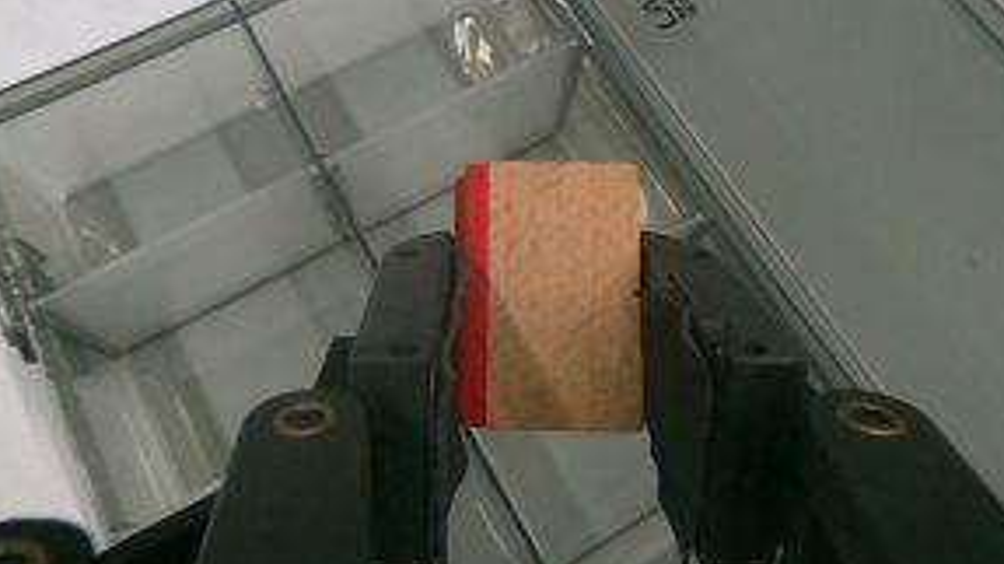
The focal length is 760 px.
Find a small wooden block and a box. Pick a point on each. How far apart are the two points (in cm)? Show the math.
Small wooden block: at (547, 215), depth ≈ 8.4 cm
Box: at (736, 12), depth ≈ 21.3 cm
Difference in the image plane ≈ 9.0 cm
Depth difference = 21.3 − 8.4 = 12.9 cm
Straight-line distance = √(difference in the image plane² + depth difference²) = √(9.0² + 12.9²) = 15.7 cm
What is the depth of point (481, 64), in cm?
21.4
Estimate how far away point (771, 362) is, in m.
0.07
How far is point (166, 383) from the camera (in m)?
0.18
